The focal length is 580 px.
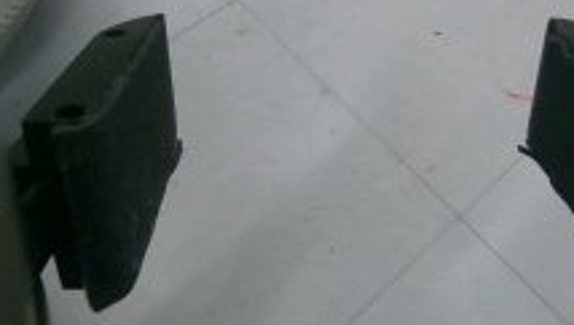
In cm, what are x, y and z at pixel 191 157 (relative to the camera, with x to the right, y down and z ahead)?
(-2.5, -0.2, 15.9)

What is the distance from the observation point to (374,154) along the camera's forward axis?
158 millimetres

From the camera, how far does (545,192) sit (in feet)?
0.498

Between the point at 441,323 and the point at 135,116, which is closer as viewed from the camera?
the point at 135,116

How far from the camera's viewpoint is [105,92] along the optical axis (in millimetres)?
83

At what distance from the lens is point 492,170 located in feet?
0.507

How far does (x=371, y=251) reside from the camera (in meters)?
0.148

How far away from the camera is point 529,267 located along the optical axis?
144mm

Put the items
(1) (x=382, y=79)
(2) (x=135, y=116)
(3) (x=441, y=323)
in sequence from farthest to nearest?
(1) (x=382, y=79)
(3) (x=441, y=323)
(2) (x=135, y=116)

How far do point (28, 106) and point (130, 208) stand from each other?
93mm

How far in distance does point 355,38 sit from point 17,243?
125 mm

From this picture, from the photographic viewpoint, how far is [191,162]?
6.24 inches

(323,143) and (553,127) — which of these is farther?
(323,143)

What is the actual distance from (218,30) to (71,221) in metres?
0.104

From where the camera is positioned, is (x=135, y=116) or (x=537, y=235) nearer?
(x=135, y=116)

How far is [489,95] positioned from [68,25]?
0.416 feet

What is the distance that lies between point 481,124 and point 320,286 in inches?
2.49

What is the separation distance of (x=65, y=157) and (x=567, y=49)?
8.0cm

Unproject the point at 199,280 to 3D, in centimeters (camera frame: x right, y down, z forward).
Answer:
(-2.1, 2.8, 14.6)

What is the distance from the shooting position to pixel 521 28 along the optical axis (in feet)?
0.564

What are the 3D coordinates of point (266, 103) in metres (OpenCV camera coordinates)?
(-0.005, -0.017, 0.165)

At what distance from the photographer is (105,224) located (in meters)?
0.084

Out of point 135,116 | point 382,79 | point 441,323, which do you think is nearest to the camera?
point 135,116
